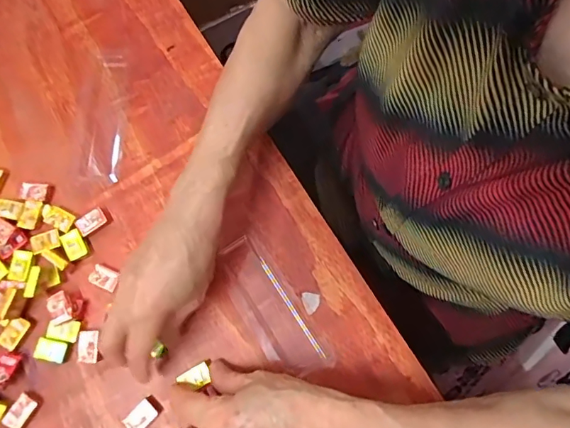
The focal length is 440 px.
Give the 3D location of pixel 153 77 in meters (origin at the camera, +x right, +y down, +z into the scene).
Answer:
(-0.131, -0.136, 0.444)

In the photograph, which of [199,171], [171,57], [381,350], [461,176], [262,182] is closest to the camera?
[461,176]

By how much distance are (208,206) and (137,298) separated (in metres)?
0.080

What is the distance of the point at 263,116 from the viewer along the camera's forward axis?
0.355 m

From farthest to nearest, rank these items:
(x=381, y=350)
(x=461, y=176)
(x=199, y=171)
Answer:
(x=381, y=350)
(x=199, y=171)
(x=461, y=176)

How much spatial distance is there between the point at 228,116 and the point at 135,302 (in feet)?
0.507

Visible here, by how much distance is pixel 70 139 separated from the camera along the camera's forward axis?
1.424 feet

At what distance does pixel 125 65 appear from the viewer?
44.8cm

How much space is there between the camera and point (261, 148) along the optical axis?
0.409 m

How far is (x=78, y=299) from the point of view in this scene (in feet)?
1.291

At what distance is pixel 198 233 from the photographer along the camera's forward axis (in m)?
0.327

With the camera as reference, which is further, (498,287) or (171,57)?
(171,57)

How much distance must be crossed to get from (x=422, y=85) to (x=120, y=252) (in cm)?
29.1

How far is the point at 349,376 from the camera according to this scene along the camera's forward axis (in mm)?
366

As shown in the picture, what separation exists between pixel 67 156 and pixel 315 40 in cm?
25.6

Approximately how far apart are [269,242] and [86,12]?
312mm

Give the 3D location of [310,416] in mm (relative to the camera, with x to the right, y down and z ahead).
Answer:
(17, 135, 303)

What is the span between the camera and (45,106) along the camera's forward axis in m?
0.448

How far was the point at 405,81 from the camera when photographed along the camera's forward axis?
0.291m

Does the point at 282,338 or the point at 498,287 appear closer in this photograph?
the point at 498,287

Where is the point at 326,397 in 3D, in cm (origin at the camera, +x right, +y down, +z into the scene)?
(2.9, 12.5, 30.8)

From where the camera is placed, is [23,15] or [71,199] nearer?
[71,199]

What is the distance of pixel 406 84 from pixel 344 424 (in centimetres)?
22.9
